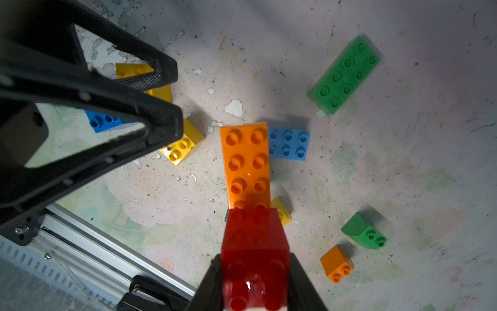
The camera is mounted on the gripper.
Turn the image a quarter turn counterclockwise. Which of the green brick at (358, 59) or the yellow brick at (287, 215) would then be further right?
(A) the green brick (B) the yellow brick
(B) the yellow brick
Suppose the image is cut down the middle and the two halves trade places. Would the orange brick at (337, 262) then sit in the left-hand half?
(A) no (B) yes
(B) yes
